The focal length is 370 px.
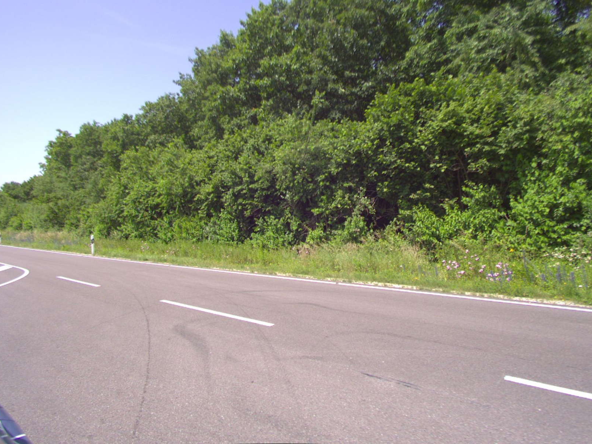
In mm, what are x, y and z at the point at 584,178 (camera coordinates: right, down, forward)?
(7783, -1133, 10328)

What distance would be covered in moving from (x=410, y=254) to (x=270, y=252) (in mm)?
6060

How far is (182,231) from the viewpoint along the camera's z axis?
71.0 ft

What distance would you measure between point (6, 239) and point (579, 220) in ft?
173

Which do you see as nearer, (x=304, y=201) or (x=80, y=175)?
(x=304, y=201)

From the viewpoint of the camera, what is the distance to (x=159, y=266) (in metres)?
13.9

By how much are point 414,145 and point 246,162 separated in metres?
8.82

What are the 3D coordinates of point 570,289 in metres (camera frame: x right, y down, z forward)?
(5.45, 1.29, 7.58)

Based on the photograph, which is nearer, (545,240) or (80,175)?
(545,240)

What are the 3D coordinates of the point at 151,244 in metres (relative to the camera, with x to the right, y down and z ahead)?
(-8.29, 1.27, 20.90)

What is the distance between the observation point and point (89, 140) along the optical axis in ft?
195

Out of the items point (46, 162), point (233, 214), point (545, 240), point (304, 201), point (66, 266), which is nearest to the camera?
point (545, 240)

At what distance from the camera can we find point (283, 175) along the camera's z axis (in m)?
16.8

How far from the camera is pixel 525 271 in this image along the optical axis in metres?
9.11

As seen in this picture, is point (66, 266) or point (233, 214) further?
point (233, 214)

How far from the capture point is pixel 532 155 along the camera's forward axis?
11599 millimetres

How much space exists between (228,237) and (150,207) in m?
8.13

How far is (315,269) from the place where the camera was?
11.9 m

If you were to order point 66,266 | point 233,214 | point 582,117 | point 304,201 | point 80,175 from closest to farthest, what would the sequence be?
point 582,117 < point 66,266 < point 304,201 < point 233,214 < point 80,175

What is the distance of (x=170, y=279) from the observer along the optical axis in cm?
1049

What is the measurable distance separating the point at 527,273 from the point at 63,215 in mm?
44830

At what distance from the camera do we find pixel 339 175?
52.3ft

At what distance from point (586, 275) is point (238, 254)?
11464 millimetres
